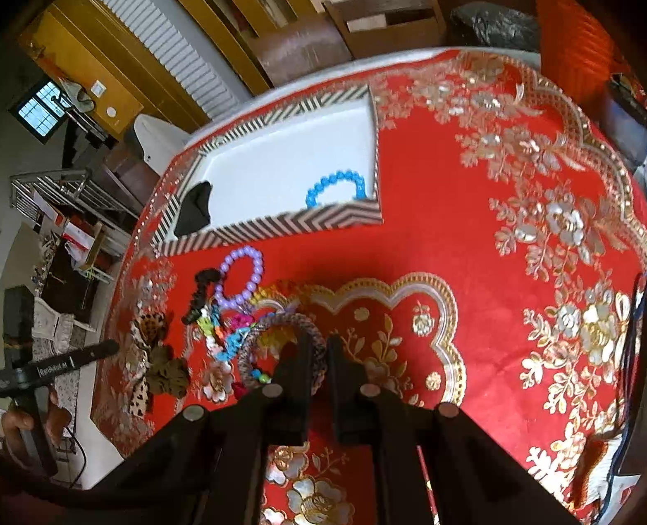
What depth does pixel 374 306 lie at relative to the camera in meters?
0.191

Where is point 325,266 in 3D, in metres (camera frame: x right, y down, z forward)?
(0.002, 0.004, 0.225)

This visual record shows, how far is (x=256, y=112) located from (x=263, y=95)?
0.326 feet

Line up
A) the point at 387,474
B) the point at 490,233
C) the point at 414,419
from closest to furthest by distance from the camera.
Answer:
the point at 387,474, the point at 414,419, the point at 490,233

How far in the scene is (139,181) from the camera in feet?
3.087

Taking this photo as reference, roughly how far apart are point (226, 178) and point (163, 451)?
395 millimetres

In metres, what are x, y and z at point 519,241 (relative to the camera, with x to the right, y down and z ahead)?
(0.163, -0.020, 0.164)

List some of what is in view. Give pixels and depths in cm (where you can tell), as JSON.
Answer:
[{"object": "black scrunchie", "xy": [198, 294], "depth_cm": 24.5}, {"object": "braided grey-purple bangle", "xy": [268, 323]}, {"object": "bow", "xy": [154, 364], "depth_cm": 22.8}, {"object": "striped-rim white tray", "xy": [284, 228], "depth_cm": 24.5}, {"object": "purple bead bracelet", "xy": [239, 281]}, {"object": "blue bead bracelet", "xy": [334, 184]}]

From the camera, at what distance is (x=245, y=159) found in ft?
1.226

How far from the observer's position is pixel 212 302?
0.822 ft

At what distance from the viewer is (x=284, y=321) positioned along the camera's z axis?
15.1cm

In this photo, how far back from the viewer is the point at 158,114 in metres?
0.857

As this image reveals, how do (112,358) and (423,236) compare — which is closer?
(423,236)

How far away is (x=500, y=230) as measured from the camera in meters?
0.175

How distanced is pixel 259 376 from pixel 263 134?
14.73 inches

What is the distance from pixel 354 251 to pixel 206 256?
194 mm

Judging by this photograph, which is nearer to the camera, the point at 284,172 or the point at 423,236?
the point at 423,236

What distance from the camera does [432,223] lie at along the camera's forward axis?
0.669 feet
